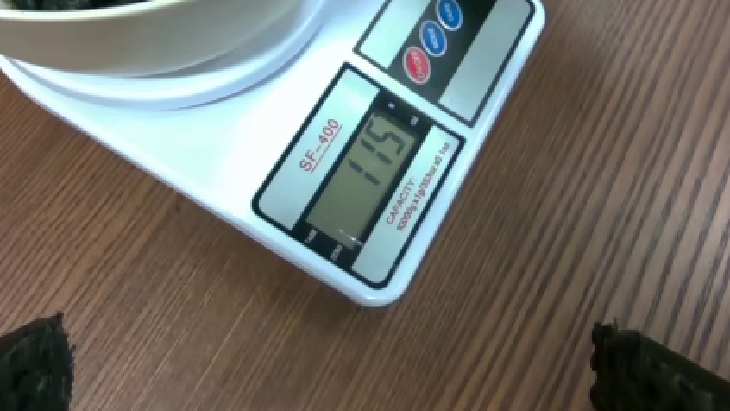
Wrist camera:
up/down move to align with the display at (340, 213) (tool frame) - 1.4 in down
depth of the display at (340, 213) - 8.0 in
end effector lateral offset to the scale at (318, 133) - 0.4 in left
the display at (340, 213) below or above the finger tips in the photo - above
